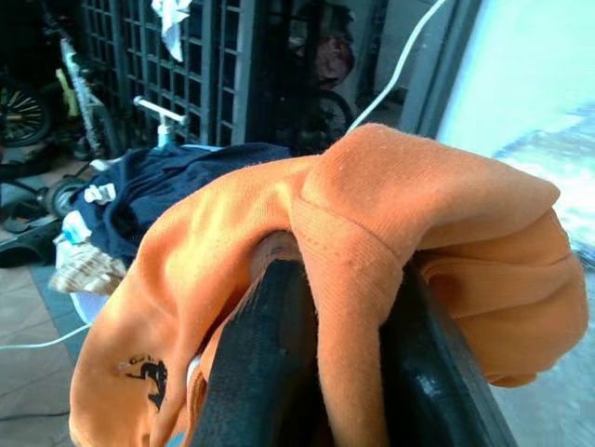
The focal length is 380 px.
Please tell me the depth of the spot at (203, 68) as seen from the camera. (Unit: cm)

134.4 cm

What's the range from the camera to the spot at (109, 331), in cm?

15.0 cm

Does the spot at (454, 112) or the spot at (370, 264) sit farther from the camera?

The spot at (454, 112)

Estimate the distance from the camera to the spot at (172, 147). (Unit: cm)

54.2 cm

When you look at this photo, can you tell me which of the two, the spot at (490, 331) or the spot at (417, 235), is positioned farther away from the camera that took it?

The spot at (490, 331)

